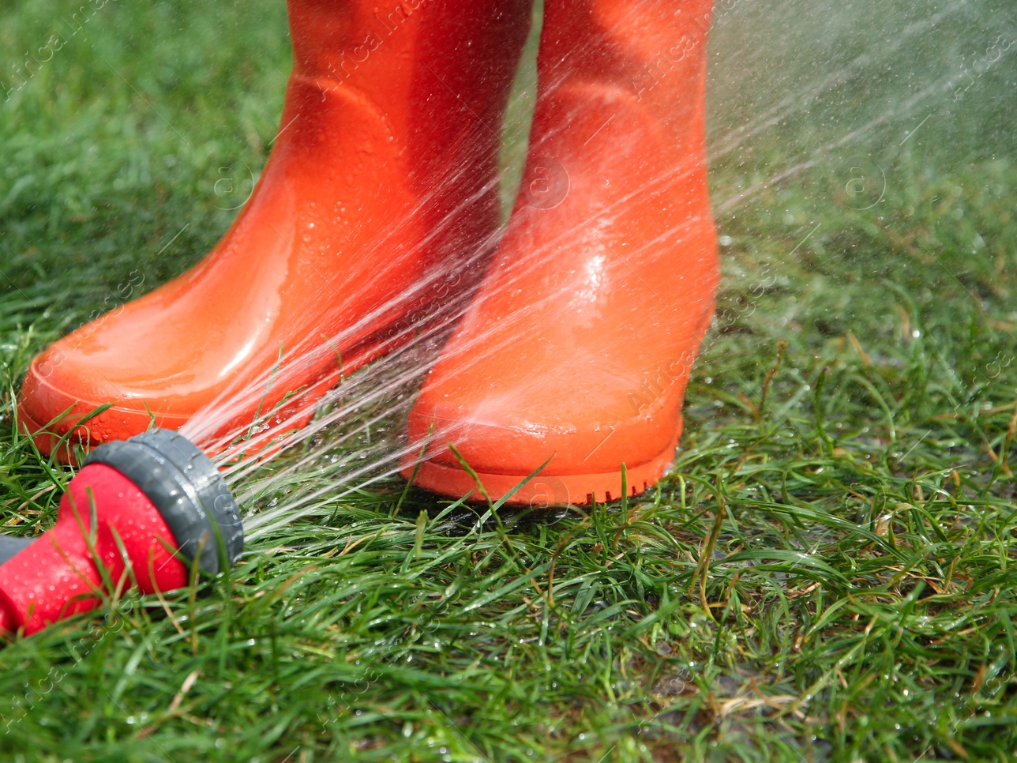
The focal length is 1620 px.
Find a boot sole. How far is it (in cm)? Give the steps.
Pixel: (545, 482)
Opposite edges: (416, 485), (669, 467)
Apparent size = sqrt((669 - 416)^2 + (485 - 467)^2) = 254 px
True size ≈ 9.0 cm
Distance from the camera = focal length * true size / apparent size = 1620 * 9.0 / 254 = 57.4 cm
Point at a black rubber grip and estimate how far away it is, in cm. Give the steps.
Pixel: (182, 494)
Opposite edges: (129, 438), (239, 558)
Apparent size = sqrt((239 - 129)^2 + (558 - 438)^2) = 163 px
True size ≈ 5.0 cm
Distance from the camera = focal length * true size / apparent size = 1620 * 5.0 / 163 = 49.7 cm
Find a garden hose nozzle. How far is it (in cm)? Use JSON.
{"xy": [121, 533], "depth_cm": 50.0}
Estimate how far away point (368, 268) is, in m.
0.645
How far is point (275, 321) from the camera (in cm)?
62.5
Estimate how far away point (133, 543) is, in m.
0.500
